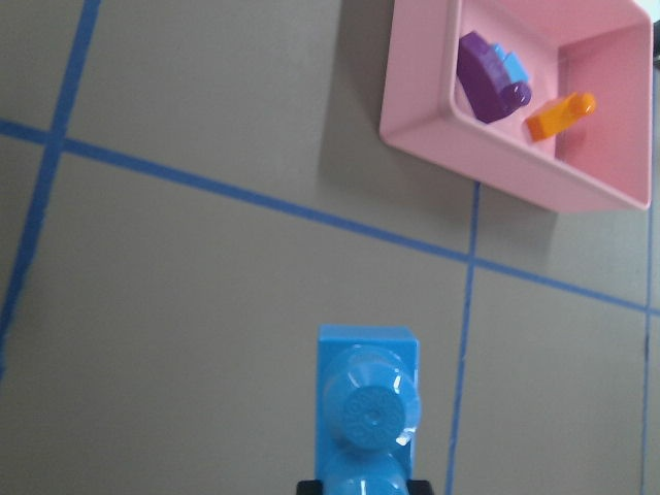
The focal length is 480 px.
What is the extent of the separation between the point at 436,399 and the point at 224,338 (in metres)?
0.239

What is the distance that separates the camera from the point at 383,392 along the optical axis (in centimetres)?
13.7

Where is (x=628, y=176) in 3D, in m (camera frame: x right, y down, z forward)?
(0.328, -0.081, 0.527)

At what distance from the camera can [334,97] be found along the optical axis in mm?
444

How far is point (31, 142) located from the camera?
309 mm

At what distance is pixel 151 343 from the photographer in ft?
1.124

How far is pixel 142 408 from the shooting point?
33.7cm

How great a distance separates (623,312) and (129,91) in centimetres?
70.2

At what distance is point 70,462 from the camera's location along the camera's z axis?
311mm

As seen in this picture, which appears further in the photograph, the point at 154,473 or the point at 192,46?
the point at 192,46

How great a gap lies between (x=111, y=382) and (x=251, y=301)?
0.376ft

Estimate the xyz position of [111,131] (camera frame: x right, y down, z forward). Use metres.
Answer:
(-0.155, -0.084, 0.340)

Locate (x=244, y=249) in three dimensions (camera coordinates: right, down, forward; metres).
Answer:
(-0.069, -0.001, 0.386)

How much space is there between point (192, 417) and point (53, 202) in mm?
179

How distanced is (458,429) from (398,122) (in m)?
0.316

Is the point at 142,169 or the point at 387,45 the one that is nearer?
the point at 142,169

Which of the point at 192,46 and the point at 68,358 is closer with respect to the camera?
the point at 68,358

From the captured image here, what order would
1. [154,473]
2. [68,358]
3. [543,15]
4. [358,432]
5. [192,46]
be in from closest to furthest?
1. [358,432]
2. [68,358]
3. [154,473]
4. [192,46]
5. [543,15]

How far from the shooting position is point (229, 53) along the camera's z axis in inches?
15.41

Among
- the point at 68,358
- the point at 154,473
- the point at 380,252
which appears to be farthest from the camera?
the point at 380,252

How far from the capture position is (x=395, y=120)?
0.426 meters

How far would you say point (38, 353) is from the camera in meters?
0.305

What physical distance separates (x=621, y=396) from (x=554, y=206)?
0.323m
